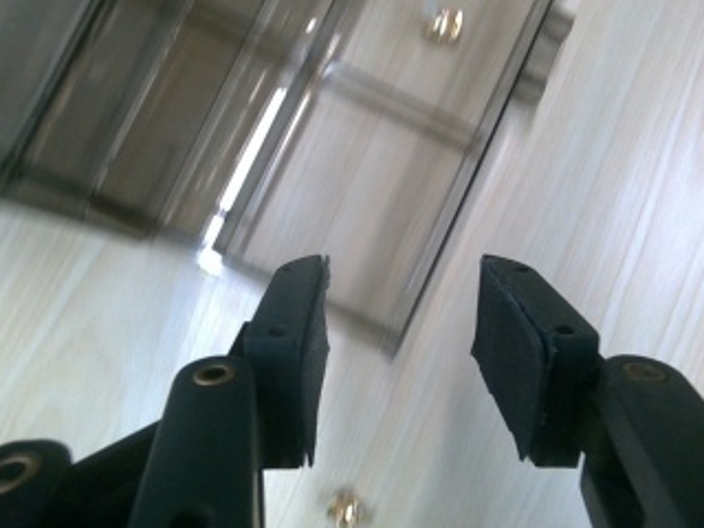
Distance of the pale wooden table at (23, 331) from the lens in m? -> Approximately 0.167 meters
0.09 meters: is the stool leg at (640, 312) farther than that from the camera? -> I can't spot any stool leg.
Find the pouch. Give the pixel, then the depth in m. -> I can't tell, because I don't see any pouch.
